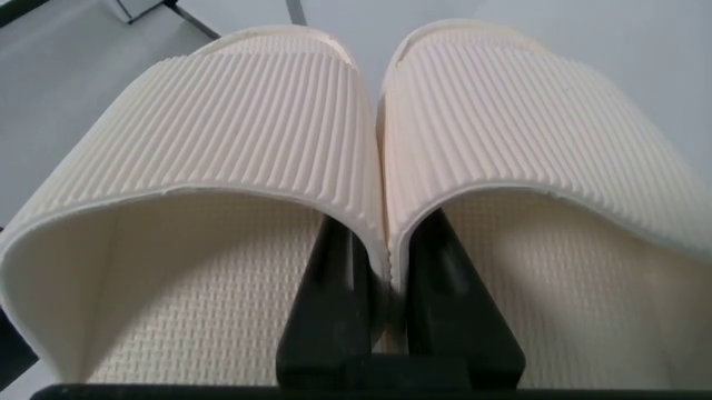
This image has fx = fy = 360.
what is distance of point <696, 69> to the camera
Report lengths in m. It's 0.364 m away.
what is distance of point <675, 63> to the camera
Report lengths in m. It's 0.372 m away.
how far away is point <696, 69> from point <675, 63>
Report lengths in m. Roughly 0.018 m.
